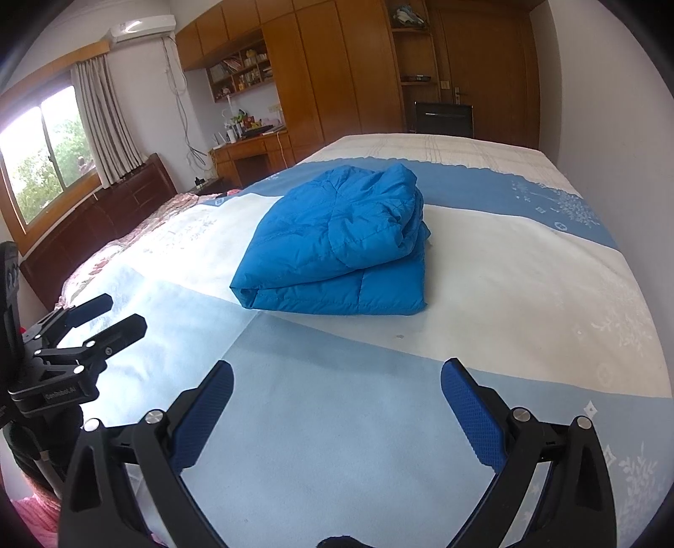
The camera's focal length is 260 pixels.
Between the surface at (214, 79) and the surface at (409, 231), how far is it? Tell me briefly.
From the surface at (409, 231) to the surface at (214, 79) it is 3.511 meters.
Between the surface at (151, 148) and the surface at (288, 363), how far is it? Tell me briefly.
From the surface at (288, 363) to the surface at (151, 148) it is 2.823 meters.
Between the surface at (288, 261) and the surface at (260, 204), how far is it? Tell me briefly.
From the surface at (260, 204) to the surface at (288, 261) it is 0.402 meters.
